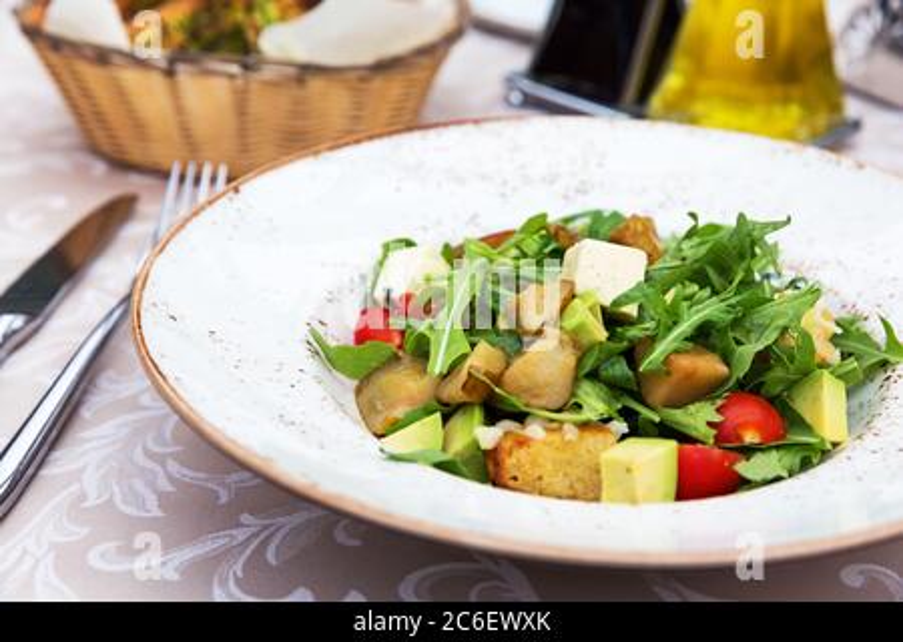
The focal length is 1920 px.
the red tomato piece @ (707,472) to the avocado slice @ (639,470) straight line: 3.0 cm
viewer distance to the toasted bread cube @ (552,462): 49.6 cm
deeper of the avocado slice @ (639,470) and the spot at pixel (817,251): the spot at pixel (817,251)
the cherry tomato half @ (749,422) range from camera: 52.1 cm
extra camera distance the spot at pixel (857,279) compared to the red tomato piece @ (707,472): 9.3 cm
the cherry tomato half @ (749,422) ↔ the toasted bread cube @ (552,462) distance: 6.1 cm
